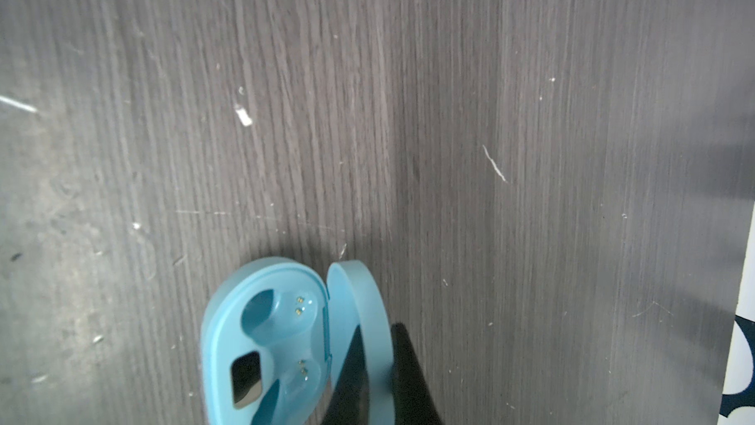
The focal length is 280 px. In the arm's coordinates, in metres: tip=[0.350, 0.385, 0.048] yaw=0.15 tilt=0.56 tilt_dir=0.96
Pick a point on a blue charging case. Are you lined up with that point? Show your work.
Blue charging case: pixel (275, 315)
Spot straight below the gripper: (360, 298)
Offset right in the picture ≈ -0.035 m
Offset up in the picture ≈ 0.004 m
Picture right, in the arm's axes = (cos(yaw), sin(yaw)) = (cos(0.15), sin(0.15)) = (0.989, 0.149)
Picture up, in the arm's axes = (-sin(yaw), cos(yaw)) = (-0.149, 0.989)
Move = offset right × picture right + offset up × picture up = -0.035 × (0.989, 0.149) + 0.004 × (-0.149, 0.989) = (-0.035, -0.001) m
New position = tip + move = (0.350, 0.385) + (-0.035, -0.001) = (0.315, 0.384) m
Distance to move = √((-0.035)² + (-0.001)²) = 0.035 m
Lined up (within 0.02 m)? 0.035 ≥ 0.02, so no
